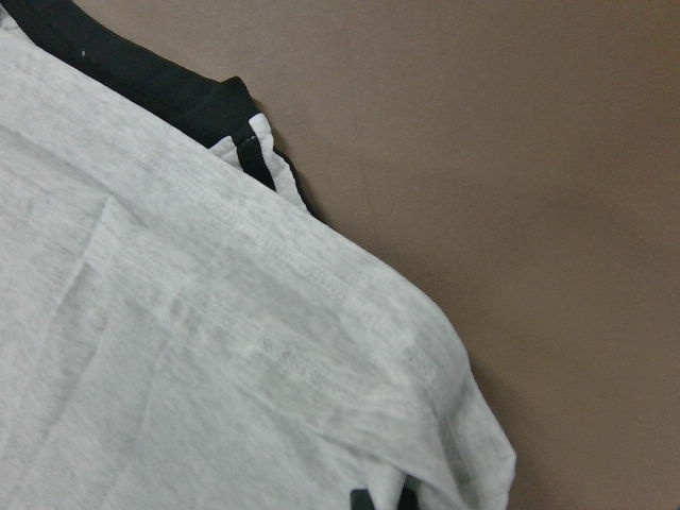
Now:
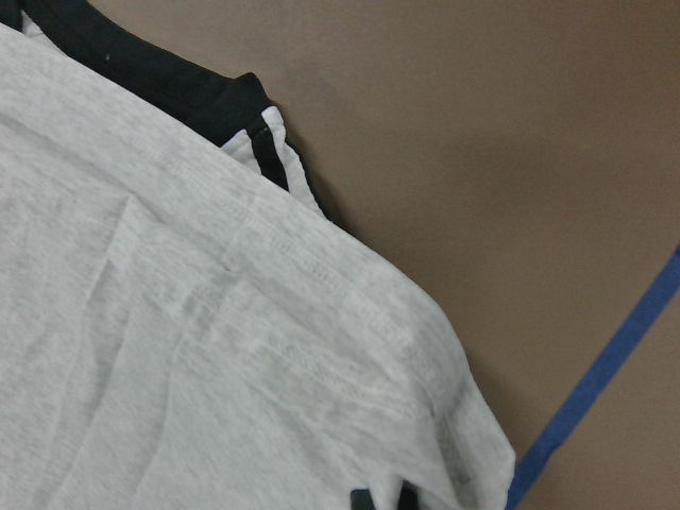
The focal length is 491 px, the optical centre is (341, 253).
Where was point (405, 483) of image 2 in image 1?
moved
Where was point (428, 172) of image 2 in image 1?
[516, 224]
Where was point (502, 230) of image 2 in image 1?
[602, 290]
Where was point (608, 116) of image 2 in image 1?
out of view
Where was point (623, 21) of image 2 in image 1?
out of view
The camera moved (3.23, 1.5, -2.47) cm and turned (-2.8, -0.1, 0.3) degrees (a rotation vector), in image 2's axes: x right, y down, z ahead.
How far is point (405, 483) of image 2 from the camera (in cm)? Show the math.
In image 1: it moved, so can't triangulate
Depth by eye ≈ 15.2 cm
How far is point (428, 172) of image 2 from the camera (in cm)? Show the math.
In image 1: (516, 224)
Lens distortion: small
Corrected for the turn = (516, 224) rotated by (2.8, 0.1, -0.3) degrees = (517, 199)
Parallax in x = 517 − 428 = 89 px
Pixels from centre = 517 − 341 = 176 px
Depth = (focal length × move right − pixels from centre × move ahead) / parallax = (491 × 3.23 − 176 × (-2.47)) / 89 = (1585.93 − (-434.72)) / 89 = 2020.65 / 89 = 22.7 cm
